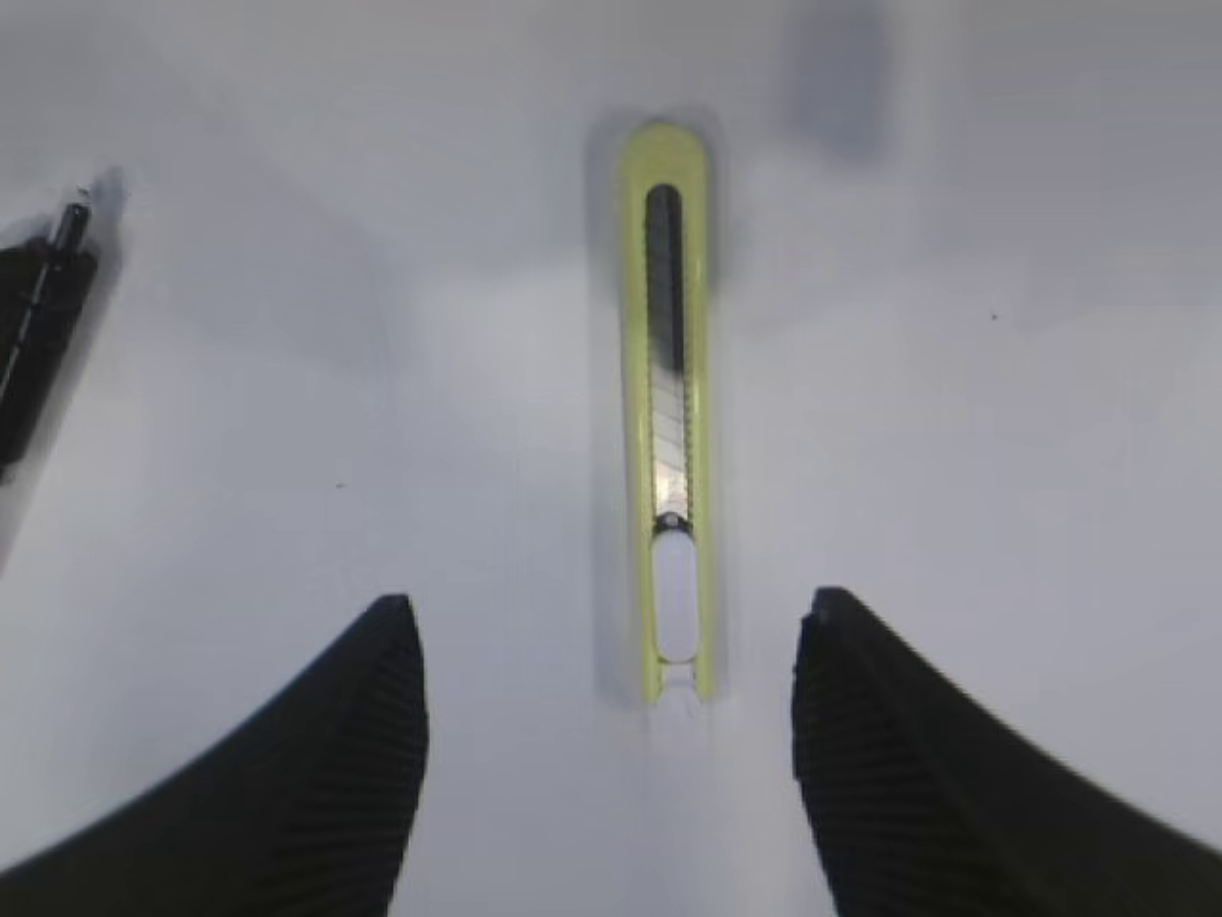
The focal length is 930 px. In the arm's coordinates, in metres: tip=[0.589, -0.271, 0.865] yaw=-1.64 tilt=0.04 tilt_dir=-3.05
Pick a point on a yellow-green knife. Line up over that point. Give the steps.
Yellow-green knife: at (665, 402)
Where the gripper would land: (595, 395)
Gap right in the image ≈ 0.013 m
Gap up in the image ≈ 0.002 m
Image right, in the arm's axes = (cos(yaw), sin(yaw)) = (cos(-1.64), sin(-1.64)) = (-0.069, -0.998)
Image up, in the arm's axes = (-sin(yaw), cos(yaw)) = (0.998, -0.069)
Move = gap right × image right + gap up × image up = 0.013 × (-0.069, -0.998) + 0.002 × (0.998, -0.069) = (0.001, -0.013) m
Target = tip + move = (0.589, -0.271) + (0.001, -0.013) = (0.590, -0.284) m
Distance to move = √(0.001² + (-0.013)²) = 0.013 m
Lined up before the move (within 0.02 m)? 0.013 < 0.02, so yes
